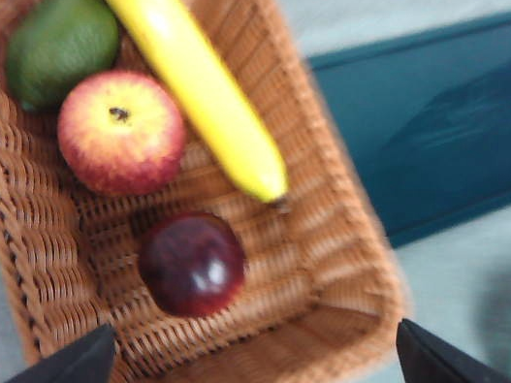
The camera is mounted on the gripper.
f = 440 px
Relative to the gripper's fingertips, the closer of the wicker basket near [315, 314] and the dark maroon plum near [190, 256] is the dark maroon plum.
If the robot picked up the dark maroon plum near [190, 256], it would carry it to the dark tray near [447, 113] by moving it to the right in the frame.
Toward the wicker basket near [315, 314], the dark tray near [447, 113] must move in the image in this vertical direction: down.
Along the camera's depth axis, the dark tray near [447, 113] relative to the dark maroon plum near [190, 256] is farther.
